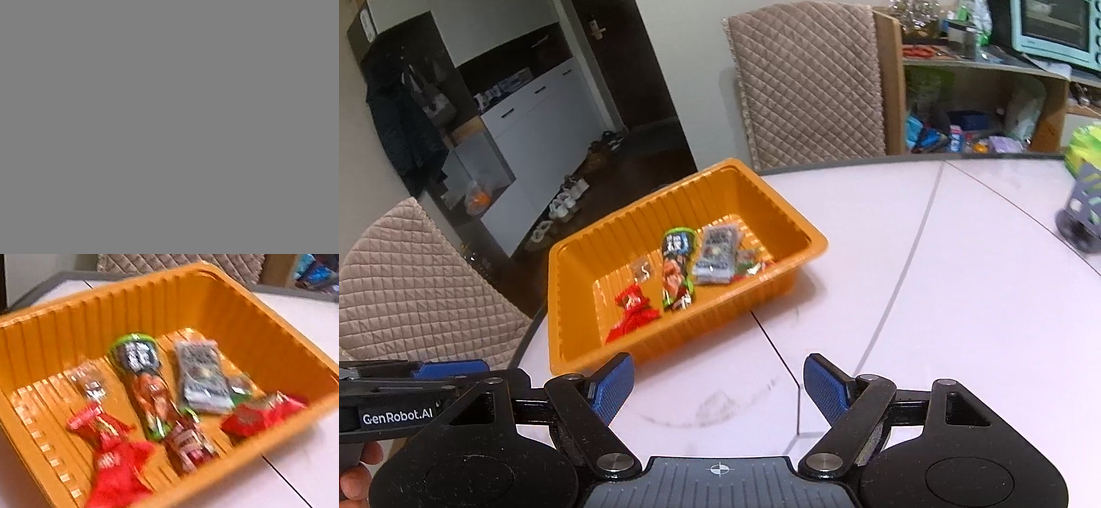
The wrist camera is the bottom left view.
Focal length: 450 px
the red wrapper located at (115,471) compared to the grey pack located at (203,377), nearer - the red wrapper
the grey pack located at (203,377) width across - 44 millimeters
